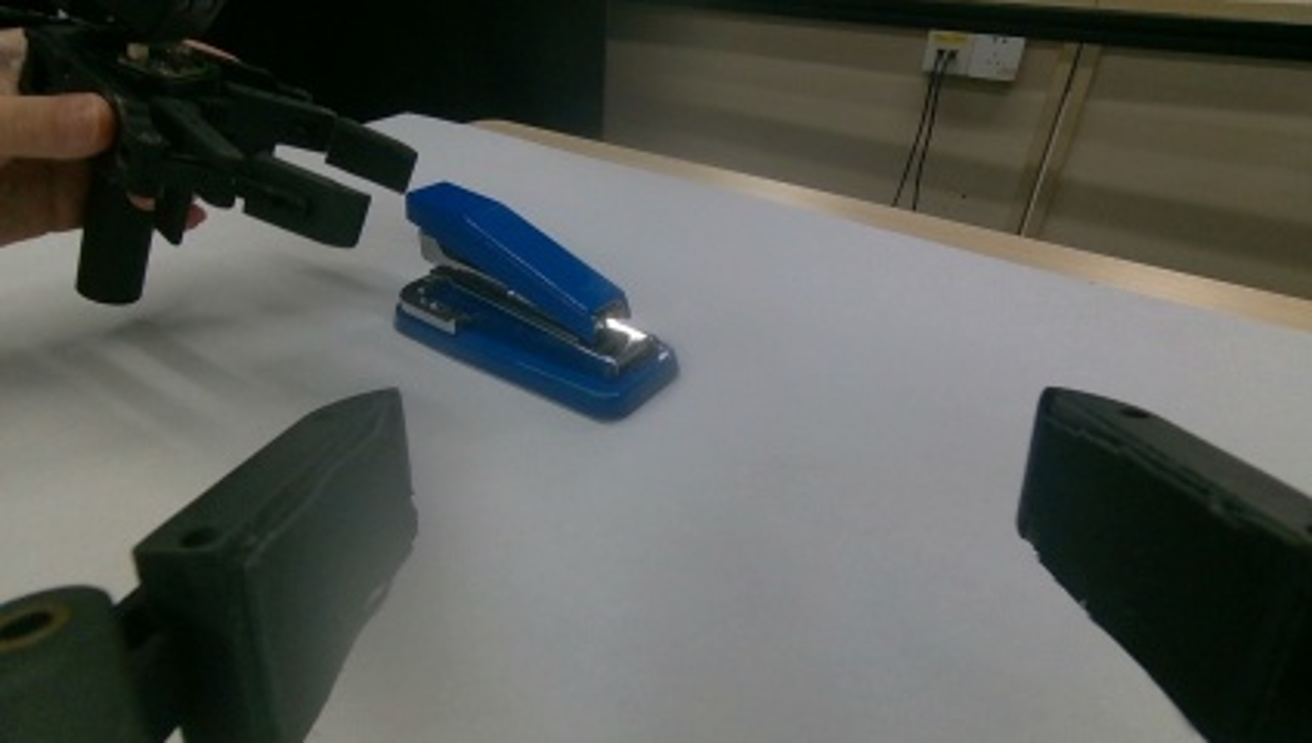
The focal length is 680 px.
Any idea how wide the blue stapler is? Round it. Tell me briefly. 6 cm wide.
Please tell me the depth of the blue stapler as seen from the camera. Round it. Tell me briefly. About 28 cm.
